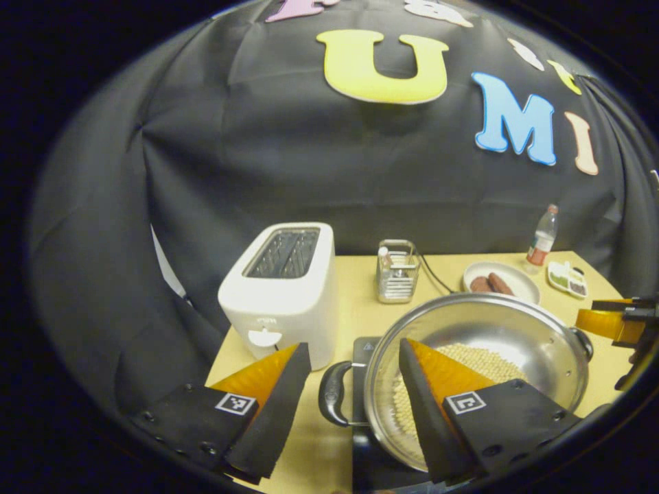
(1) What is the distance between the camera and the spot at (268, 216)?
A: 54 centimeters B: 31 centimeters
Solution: A
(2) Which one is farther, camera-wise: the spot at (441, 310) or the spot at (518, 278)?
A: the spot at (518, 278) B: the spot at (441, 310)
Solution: A
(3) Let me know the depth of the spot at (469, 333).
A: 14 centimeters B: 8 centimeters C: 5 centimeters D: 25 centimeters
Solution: D
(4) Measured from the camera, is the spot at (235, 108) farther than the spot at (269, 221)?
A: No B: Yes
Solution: A
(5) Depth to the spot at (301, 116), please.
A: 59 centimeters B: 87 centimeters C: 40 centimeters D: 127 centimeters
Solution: C
